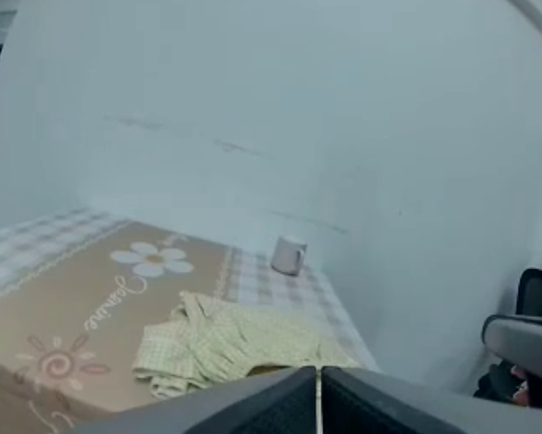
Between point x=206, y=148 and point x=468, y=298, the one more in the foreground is point x=206, y=148.
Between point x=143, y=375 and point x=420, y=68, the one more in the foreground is point x=143, y=375.
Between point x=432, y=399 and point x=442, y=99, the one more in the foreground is point x=432, y=399.
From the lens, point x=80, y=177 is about 736 mm away.
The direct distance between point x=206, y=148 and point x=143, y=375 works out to 623 mm.
